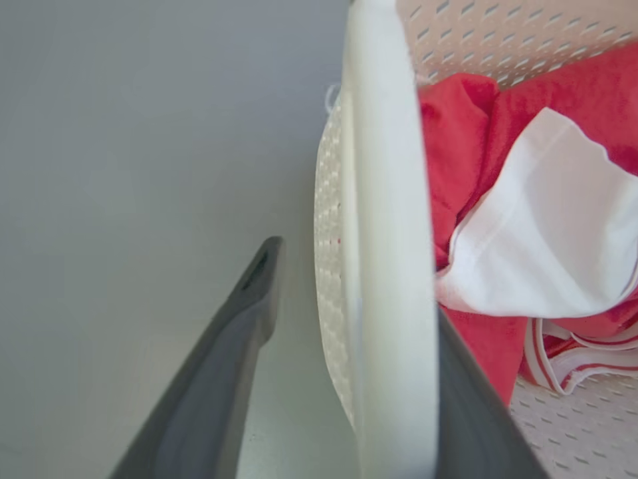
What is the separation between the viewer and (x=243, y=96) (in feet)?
0.594

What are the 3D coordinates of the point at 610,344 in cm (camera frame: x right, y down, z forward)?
(16.1, 5.8, 17.4)

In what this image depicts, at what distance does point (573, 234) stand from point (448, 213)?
0.054 metres

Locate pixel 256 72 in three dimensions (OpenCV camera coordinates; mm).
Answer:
(-36, -95, 181)

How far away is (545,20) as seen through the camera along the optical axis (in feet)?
0.431

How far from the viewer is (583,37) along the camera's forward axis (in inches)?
5.51

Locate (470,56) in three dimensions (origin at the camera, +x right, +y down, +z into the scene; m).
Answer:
(0.071, -0.086, 0.147)

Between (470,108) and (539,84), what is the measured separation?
0.125ft

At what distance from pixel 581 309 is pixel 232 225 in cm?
17.5

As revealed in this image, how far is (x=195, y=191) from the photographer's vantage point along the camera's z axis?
0.179 metres

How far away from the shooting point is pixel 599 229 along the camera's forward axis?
0.136 m

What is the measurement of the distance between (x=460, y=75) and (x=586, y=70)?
0.062 metres

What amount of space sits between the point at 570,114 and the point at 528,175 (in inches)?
1.45

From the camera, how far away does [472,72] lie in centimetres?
15.4

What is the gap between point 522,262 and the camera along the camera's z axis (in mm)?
146

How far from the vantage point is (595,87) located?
0.146m

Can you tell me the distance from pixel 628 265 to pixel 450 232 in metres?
0.078

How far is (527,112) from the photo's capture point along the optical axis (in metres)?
0.152
